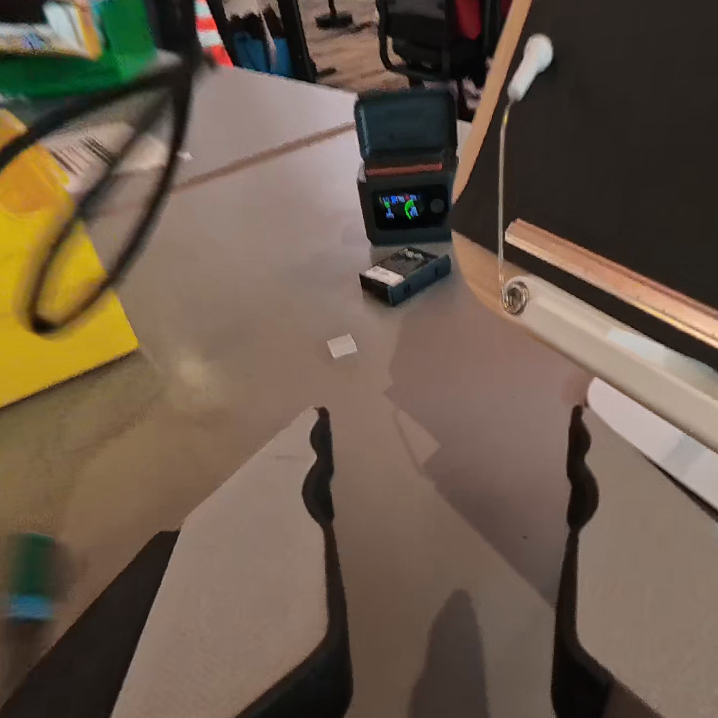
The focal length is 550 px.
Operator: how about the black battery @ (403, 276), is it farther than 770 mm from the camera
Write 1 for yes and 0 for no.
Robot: 0
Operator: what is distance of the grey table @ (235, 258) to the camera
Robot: 485 mm.
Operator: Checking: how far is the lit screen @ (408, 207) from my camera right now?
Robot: 439 mm.
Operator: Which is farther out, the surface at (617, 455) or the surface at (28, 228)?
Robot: The surface at (28, 228).
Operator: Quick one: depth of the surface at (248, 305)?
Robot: 420 mm.
